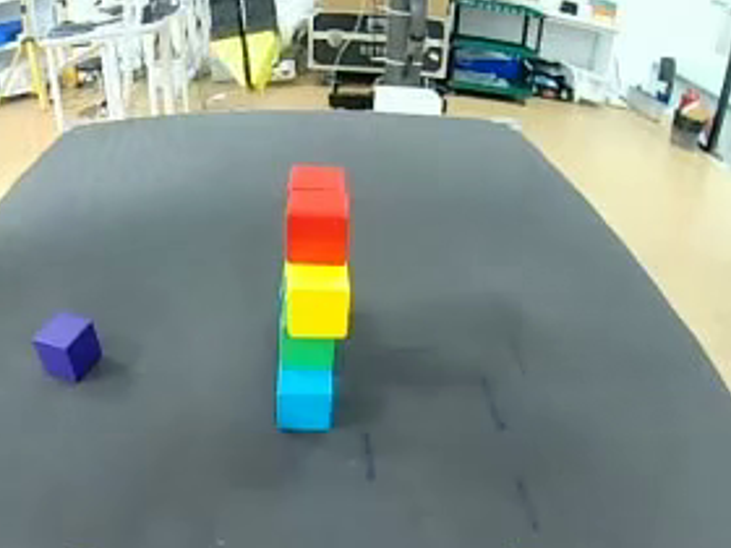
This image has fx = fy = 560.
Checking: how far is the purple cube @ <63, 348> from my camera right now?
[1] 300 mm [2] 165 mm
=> [1]
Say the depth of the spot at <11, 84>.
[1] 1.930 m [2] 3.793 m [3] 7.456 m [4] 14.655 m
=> [2]
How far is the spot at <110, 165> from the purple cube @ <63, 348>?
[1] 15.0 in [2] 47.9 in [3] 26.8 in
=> [1]
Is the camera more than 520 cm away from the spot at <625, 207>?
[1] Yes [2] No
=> [2]
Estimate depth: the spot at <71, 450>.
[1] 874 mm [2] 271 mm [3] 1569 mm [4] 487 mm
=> [2]
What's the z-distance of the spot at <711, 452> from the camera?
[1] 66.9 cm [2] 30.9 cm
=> [2]
